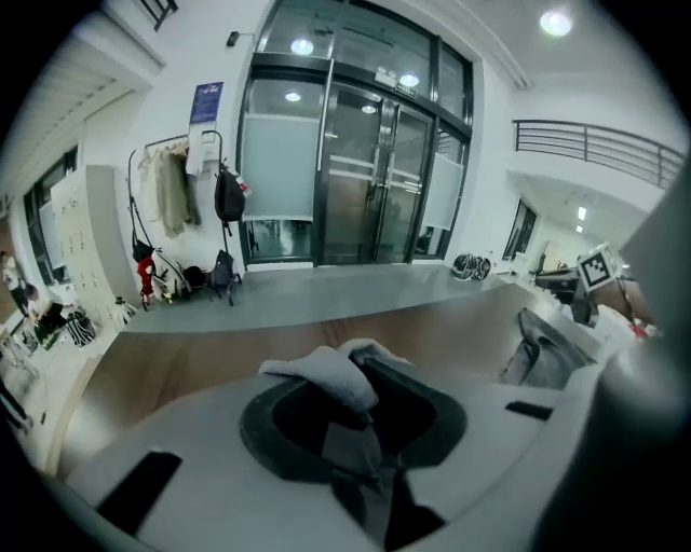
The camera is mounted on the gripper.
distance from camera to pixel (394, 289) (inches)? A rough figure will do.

Looks like 76 inches.

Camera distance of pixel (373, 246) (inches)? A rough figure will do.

Pixel (373, 246) sits about 96 inches away.

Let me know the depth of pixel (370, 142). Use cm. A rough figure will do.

Looks like 171 centimetres.

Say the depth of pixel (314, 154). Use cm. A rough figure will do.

Estimated at 162 centimetres.

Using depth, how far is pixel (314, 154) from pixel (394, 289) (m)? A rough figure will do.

About 1.87 metres apart.

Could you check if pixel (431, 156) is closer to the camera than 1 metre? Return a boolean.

false

